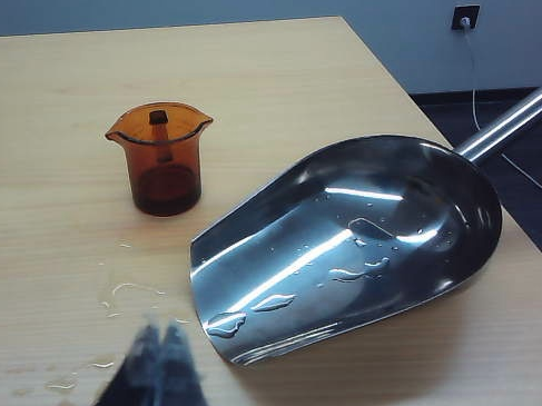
The axial distance from the jaws to the shiny metal scoop is 6.4 inches.
The grenadine lies ahead of the gripper tips, along the gripper axis, by 8.2 inches.
To center on the shiny metal scoop, the arm must translate right.
